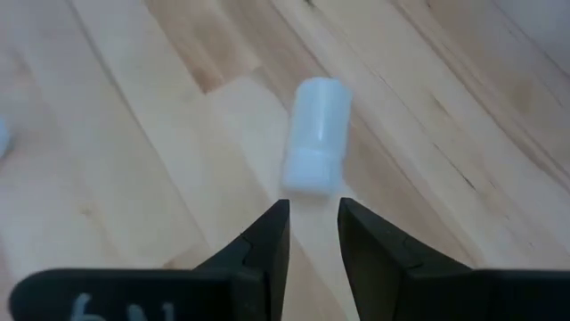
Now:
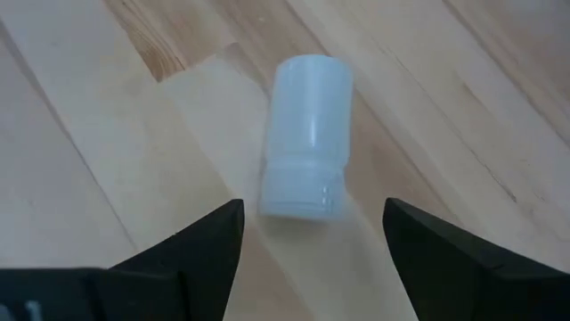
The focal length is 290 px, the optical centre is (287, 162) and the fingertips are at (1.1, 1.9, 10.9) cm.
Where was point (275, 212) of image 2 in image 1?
[293, 187]
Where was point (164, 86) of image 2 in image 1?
[208, 97]
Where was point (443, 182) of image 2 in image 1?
[417, 174]
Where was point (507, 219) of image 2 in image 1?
[467, 203]
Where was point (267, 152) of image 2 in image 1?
[288, 147]
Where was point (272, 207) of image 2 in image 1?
[291, 184]
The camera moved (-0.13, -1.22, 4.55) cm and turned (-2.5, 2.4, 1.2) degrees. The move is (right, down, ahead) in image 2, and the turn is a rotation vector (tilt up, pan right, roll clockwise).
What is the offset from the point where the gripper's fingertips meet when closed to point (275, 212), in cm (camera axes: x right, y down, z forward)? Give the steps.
Same point in image 1: (293, 187)
Lens distortion: small
Without the rotation = (293, 187) rotated by (2.5, -2.4, -1.2) degrees = (281, 174)
Disparity in y = 174 − 212 = -38 px
Pixels from centre = 174 − 162 = 12 px
Depth = (focal length × move down − pixels from centre × move ahead) / disparity = (290 × (-1.22) − 12 × 4.55) / (-38) = (-353.8 − 54.6) / (-38) = -408.4 / (-38) = 10.7 cm
Right of the camera = (x − centre x) × depth / focal length = (275 − 287) × 10.7 / 290 = -0.4 cm
Down from the camera = (y − centre y) × depth / focal length = (212 − 162) × 10.7 / 290 = 1.8 cm
From the fingertips = (right, down, depth) − fingertips = (-0.4, 1.8, 10.7) − (1.1, 1.9, 10.9) = (-1.5, -0.1, -0.2) cm
Would closing now pinch that exact spot? yes
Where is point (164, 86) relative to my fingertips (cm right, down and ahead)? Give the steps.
Same point in image 1: (208, 97)
Lens distortion: small
Without the rotation = (208, 97) rotated by (2.5, -2.4, -1.2) degrees = (192, 85)
Disparity in x = 192 − 164 = 28 px
Pixels from centre = 192 − 287 = -95 px
Depth = (focal length × move right − pixels from centre × move ahead) / disparity = (290 × (-0.13) − (-95) × 4.55) / 28 = (-37.7 − (-432.25)) / 28 = 394.55 / 28 = 14.1 cm
Right of the camera = (x − centre x) × depth / focal length = (164 − 287) × 14.1 / 290 = -6.0 cm
Down from the camera = (y − centre y) × depth / focal length = (86 − 162) × 14.1 / 290 = -3.7 cm
From the fingertips = (right, down, depth) − fingertips = (-6.0, -3.7, 14.1) − (1.1, 1.9, 10.9) = (-7.1, -5.6, 3.2) cm
Would closing now pinch that exact spot? no
